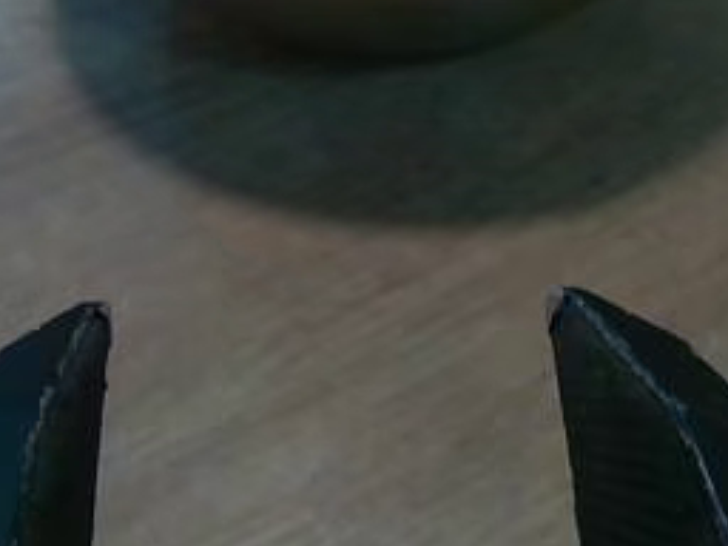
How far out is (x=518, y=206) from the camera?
0.213 meters

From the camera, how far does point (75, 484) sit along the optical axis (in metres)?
0.089

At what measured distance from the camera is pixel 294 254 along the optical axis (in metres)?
0.207

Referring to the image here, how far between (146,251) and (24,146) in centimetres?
4.0

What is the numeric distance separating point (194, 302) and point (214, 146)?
3.9cm

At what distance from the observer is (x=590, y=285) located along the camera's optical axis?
201 mm

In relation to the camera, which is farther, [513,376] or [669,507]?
[513,376]

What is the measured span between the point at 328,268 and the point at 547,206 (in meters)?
0.042

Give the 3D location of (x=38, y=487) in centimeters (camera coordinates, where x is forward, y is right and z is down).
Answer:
(7.8, -2.2, 1.5)

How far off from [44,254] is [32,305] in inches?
0.47

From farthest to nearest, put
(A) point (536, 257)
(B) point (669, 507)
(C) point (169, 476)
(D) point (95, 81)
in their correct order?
(D) point (95, 81) → (A) point (536, 257) → (C) point (169, 476) → (B) point (669, 507)

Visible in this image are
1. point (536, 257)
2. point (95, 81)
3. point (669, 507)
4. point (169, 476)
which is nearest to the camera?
point (669, 507)

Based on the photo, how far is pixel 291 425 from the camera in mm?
184

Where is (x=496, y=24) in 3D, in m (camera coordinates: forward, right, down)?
(0.217, 0.024, -0.047)

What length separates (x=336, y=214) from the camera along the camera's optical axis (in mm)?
212

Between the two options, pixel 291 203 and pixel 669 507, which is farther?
pixel 291 203

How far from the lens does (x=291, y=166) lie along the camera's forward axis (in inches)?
8.69

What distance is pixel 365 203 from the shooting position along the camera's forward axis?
0.214 m

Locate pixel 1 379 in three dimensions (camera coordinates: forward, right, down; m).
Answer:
(0.089, -0.028, 0.008)

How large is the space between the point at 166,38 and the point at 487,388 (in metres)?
0.109

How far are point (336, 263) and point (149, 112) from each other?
0.056m

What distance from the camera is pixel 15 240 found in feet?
0.686

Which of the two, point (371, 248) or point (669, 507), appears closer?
point (669, 507)
